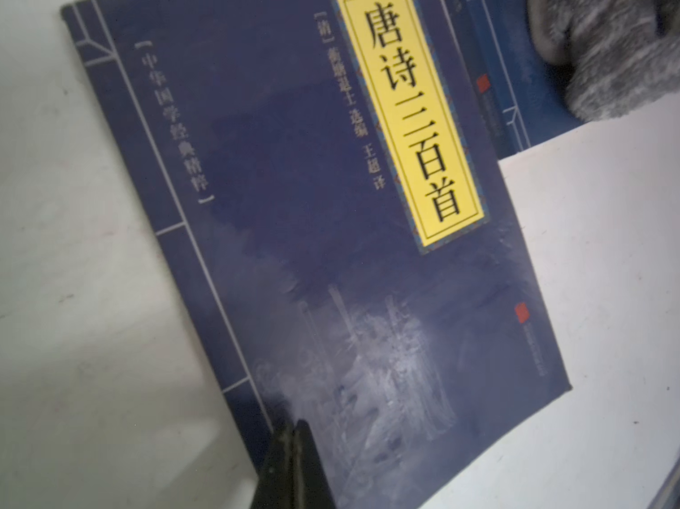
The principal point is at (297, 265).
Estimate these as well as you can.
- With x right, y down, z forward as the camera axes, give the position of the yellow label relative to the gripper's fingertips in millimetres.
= (36, -141, 27)
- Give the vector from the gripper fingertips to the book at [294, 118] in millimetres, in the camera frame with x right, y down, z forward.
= (0, -100, 14)
